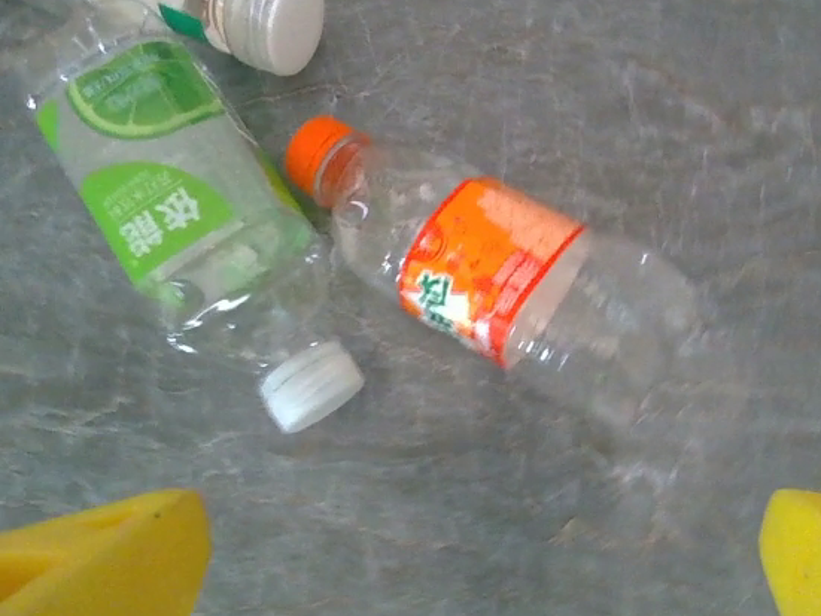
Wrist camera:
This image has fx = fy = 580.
State the up/down offset of the green label at pixel (161,199) from the gripper's pointing line in the gripper's own frame. (Unit: mm) Return JSON. Count up as positive.
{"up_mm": 20}
Give the along-axis distance from the fingertip plane to the orange label at pixel (499,285). (Unit: mm) Return JSON.
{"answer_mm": 91}
Looking down the gripper's axis, how far ahead of the tips is the green label at pixel (161,199)? (Unit: mm) Return JSON.
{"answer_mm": 112}
Quick one: lateral offset from the jaws to the green label at pixel (161,199)? (Unit: mm) Return JSON. Use signs: + is right.
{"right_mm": -103}
